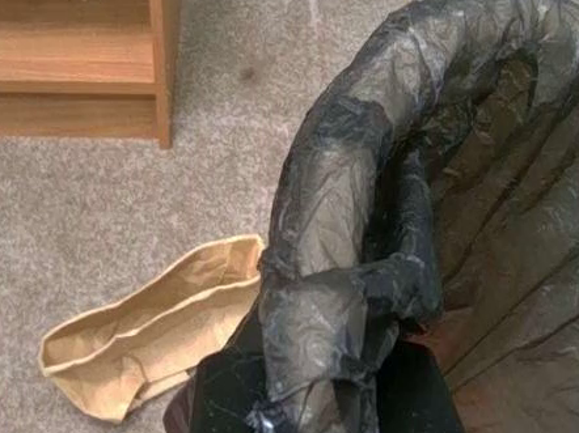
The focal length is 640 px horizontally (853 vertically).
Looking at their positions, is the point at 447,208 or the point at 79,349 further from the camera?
the point at 79,349

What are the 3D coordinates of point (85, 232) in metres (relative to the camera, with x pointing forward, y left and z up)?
(0.670, 0.217, -0.013)

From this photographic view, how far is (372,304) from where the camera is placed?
117 millimetres

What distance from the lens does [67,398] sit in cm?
55.9

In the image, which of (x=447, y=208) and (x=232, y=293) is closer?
(x=447, y=208)

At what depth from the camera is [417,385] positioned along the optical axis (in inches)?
4.78

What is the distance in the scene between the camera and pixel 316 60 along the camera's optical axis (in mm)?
872

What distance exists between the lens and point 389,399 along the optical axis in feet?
0.39

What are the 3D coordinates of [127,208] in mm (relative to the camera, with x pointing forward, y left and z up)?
(695, 178, 6)

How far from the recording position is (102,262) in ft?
2.13

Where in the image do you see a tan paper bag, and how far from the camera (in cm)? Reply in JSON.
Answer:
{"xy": [152, 330], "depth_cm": 55.4}

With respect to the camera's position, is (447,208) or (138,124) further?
(138,124)

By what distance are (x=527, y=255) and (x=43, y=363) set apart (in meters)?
0.42

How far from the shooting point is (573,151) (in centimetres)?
18.8

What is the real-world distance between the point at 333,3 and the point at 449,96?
822mm

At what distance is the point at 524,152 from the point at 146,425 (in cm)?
44.2

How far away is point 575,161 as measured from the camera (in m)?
0.19

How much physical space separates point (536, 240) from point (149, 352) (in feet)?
1.39
